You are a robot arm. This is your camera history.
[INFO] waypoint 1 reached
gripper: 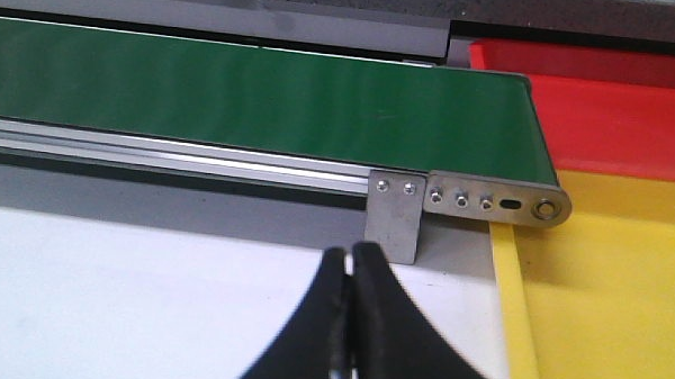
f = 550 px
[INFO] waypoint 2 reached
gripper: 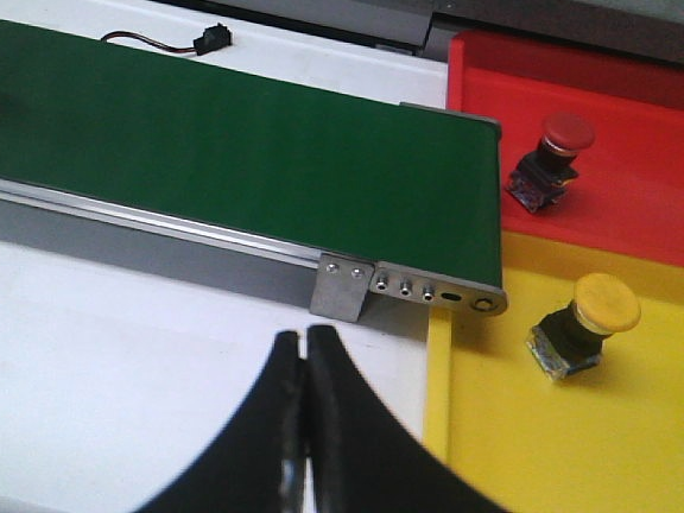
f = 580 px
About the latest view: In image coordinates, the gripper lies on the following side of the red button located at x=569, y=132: left.
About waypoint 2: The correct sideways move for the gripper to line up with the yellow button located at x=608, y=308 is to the right.
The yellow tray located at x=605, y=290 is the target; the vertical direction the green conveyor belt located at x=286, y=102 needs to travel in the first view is down.
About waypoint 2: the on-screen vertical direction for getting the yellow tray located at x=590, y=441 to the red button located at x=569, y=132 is up
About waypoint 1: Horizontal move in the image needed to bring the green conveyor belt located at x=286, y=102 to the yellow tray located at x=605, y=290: right.
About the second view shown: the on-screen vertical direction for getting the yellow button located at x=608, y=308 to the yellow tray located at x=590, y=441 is down
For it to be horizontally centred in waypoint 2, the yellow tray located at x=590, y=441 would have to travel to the left.
